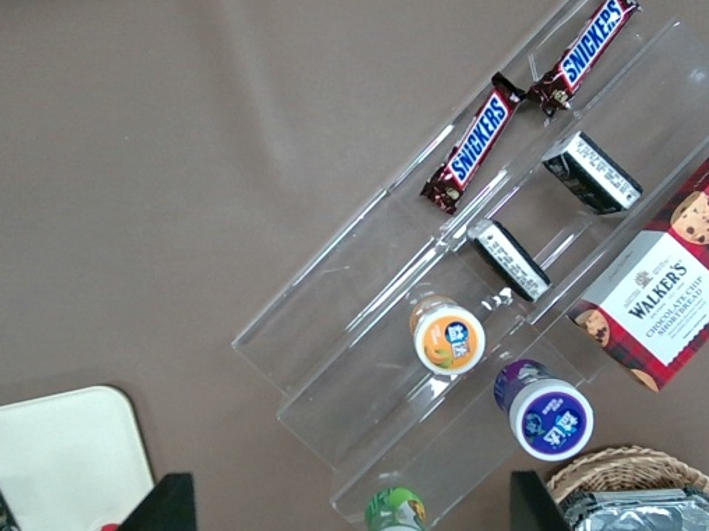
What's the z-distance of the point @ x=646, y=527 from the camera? Approximately 50.3cm.
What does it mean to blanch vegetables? Boil them briefly, then cool them in ice water.
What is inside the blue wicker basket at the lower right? The wicker basket is tan rather than blue, and a shiny silver package is at it.
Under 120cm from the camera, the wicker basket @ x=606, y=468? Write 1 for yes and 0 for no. 1
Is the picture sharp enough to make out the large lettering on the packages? Yes, the large lettering is readable.
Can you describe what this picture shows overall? A clear plastic organizer sits at an angle on a brownish-grey surface, holding wrapped bars, small dark packets and little tubs with printed lids. A red plaid box lies to its right, with part of a woven basket and a silvery package below. A white object and the dark gripper tips show along the bottom of the view.
